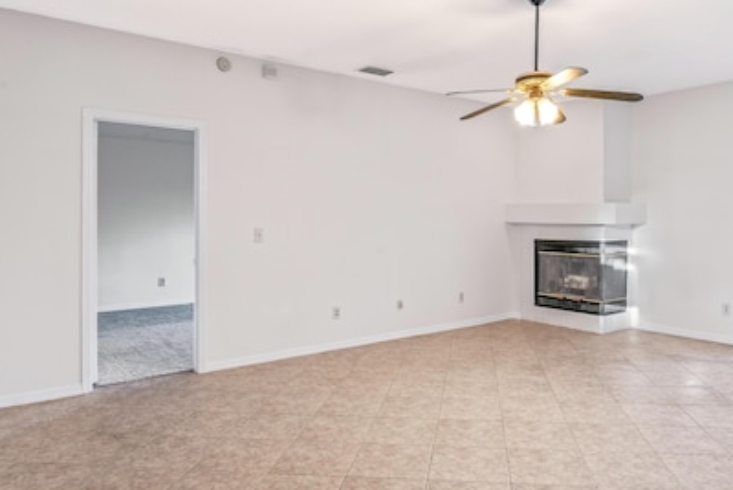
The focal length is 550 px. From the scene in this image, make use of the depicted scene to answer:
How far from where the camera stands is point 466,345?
5.44 metres

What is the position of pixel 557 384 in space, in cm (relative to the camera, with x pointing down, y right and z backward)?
(107, 149, -408)

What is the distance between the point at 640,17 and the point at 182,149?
6.90 metres

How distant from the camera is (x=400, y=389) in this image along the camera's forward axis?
4.12m

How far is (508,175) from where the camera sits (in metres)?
6.70

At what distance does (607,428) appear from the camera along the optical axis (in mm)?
3198

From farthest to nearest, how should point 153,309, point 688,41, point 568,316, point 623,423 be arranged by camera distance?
point 153,309 > point 568,316 > point 688,41 > point 623,423

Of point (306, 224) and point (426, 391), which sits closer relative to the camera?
point (426, 391)

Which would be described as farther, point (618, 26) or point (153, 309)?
point (153, 309)

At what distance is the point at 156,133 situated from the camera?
7659 millimetres

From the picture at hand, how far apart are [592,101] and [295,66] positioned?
127 inches

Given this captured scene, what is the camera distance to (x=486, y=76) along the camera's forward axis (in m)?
5.18

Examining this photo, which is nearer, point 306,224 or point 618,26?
point 618,26

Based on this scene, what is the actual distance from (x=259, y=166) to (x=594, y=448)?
3.51 metres

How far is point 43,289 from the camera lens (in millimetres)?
4142

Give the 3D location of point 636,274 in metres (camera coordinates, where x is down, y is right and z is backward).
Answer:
(0.34, 3.15, -6.00)

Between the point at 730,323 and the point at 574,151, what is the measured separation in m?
2.45

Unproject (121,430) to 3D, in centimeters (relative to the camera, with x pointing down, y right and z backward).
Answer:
(111, -145, -353)

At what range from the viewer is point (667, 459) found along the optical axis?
2743 millimetres

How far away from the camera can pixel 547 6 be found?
134 inches

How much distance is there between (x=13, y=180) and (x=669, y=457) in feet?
14.7

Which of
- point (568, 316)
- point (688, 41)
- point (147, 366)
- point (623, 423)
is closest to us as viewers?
point (623, 423)

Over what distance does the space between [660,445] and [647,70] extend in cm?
348
